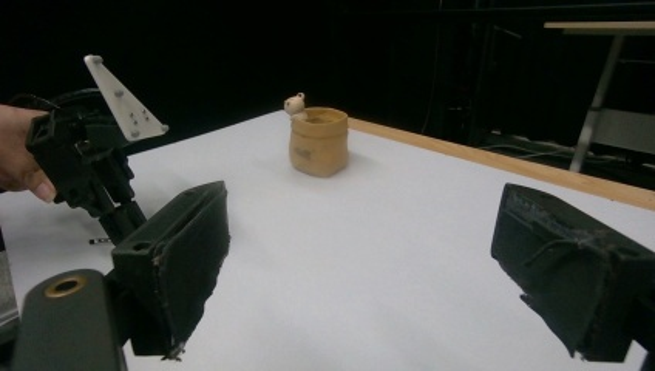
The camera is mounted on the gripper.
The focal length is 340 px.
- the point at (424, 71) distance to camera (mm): 1585
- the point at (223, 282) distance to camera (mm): 296
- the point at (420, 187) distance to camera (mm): 425
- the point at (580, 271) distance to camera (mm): 67
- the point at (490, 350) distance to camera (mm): 226
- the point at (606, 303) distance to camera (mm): 63
